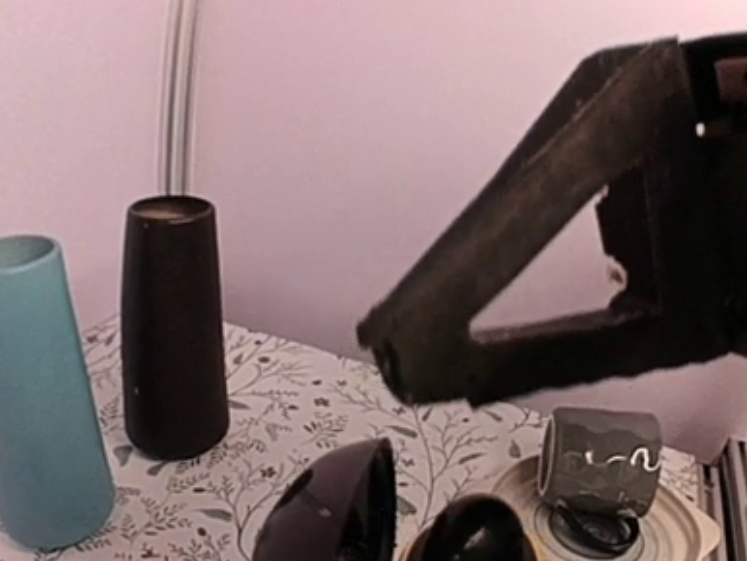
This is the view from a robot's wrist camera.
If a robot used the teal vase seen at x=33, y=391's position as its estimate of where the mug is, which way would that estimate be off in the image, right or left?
Left
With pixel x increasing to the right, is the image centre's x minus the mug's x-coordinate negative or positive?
Negative
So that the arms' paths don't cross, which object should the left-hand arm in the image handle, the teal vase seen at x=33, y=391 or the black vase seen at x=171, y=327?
The teal vase
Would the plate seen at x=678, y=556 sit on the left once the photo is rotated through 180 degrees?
Yes
